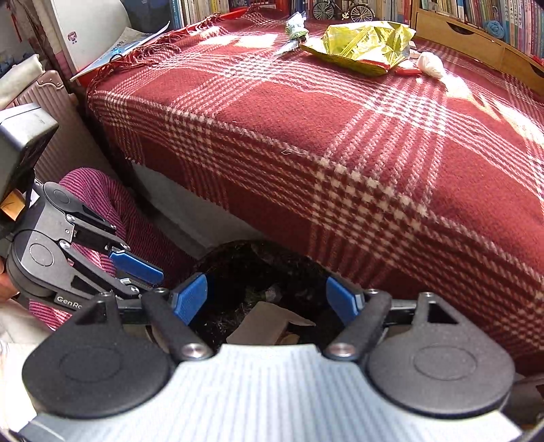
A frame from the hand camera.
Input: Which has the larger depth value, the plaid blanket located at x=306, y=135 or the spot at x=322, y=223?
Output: Out of the plaid blanket located at x=306, y=135 and the spot at x=322, y=223, the one further from the camera is the spot at x=322, y=223.
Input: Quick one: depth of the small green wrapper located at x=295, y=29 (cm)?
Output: Looking through the camera, the small green wrapper located at x=295, y=29 is about 32.8 centimeters away.
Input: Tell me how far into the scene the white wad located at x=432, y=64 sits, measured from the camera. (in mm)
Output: The white wad located at x=432, y=64 sits 248 millimeters from the camera.
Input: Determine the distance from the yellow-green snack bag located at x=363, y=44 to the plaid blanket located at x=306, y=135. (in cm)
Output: Taking depth into account, the yellow-green snack bag located at x=363, y=44 and the plaid blanket located at x=306, y=135 are 21.0 centimeters apart.
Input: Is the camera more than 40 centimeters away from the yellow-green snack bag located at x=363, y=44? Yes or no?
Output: No
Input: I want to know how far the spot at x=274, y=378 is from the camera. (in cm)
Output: From where the picture was taken, the spot at x=274, y=378 is about 4.7 centimeters away.
